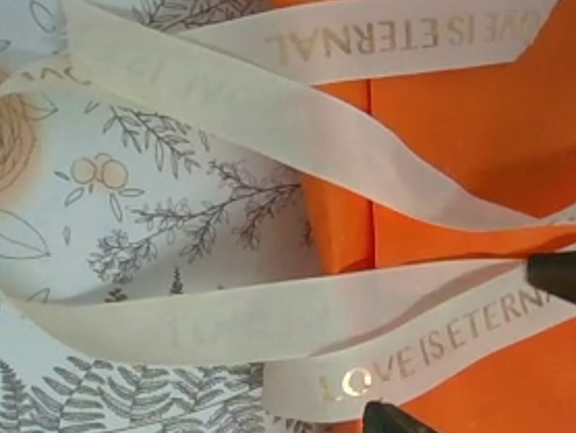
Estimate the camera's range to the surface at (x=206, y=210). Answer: 11.2in.
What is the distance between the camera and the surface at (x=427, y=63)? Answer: 11.0in.
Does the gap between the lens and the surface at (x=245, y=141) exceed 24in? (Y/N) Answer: N.
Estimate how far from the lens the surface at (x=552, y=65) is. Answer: 12.1in.
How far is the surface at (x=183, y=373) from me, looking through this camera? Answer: 11.2in.
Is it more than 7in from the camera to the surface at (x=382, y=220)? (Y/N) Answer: Y.
